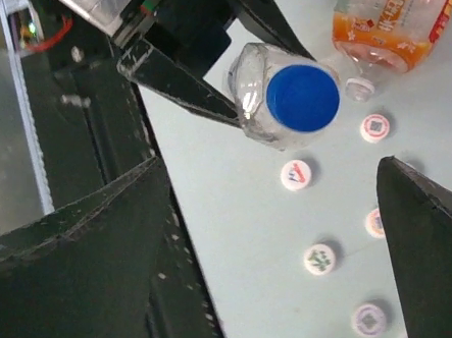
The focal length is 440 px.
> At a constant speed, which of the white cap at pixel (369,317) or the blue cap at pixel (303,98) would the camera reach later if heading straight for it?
the white cap
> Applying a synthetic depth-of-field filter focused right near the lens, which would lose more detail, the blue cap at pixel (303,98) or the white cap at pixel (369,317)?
the white cap
